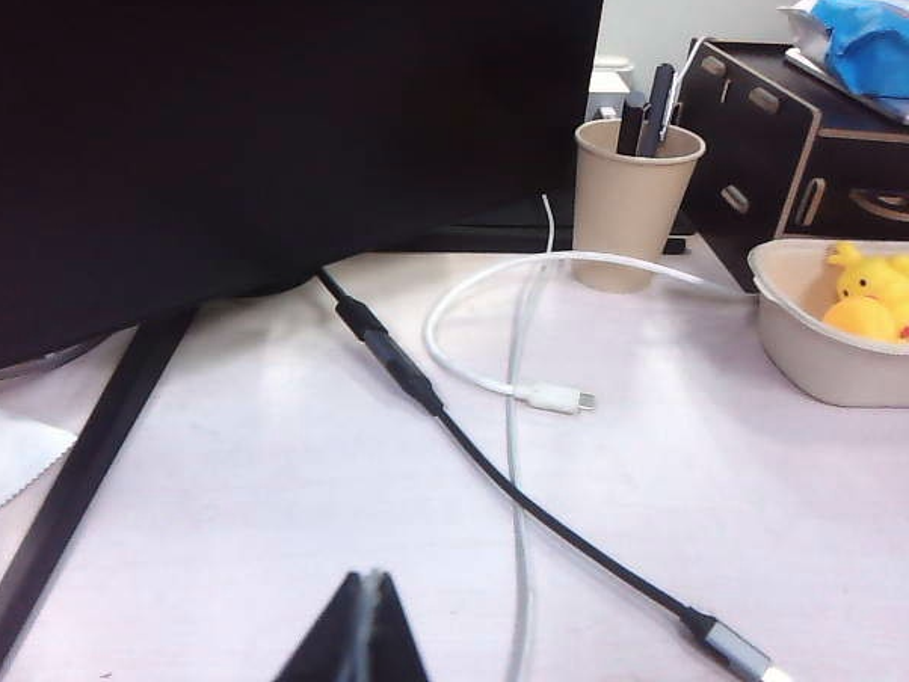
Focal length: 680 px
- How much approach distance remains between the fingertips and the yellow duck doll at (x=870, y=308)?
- Approximately 245 mm.
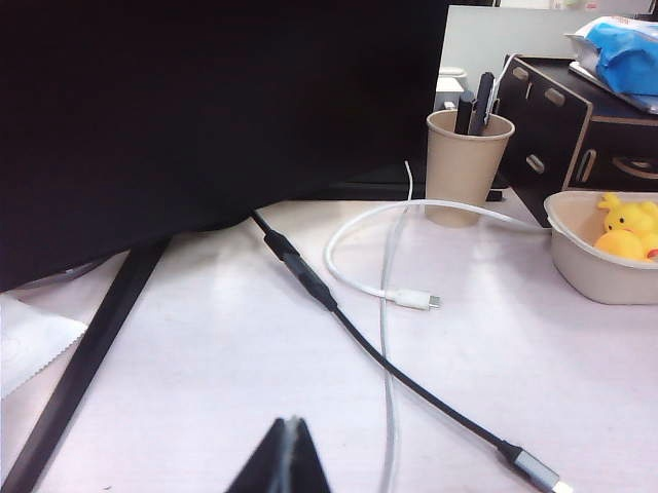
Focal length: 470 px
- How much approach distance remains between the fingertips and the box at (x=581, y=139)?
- Approximately 325 mm.
